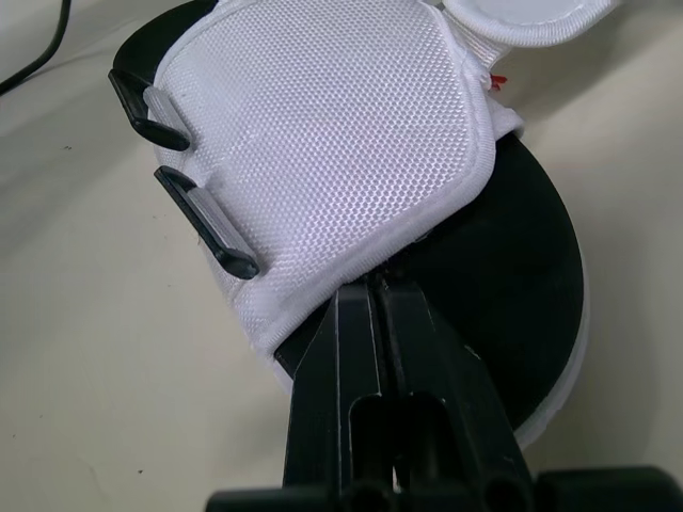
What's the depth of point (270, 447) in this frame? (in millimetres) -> 109 millimetres
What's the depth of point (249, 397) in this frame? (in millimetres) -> 118 millimetres
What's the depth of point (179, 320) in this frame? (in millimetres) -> 137 millimetres
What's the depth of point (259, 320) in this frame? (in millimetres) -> 100 millimetres
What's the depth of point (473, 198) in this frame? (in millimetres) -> 101 millimetres
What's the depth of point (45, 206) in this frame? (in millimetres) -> 188 millimetres
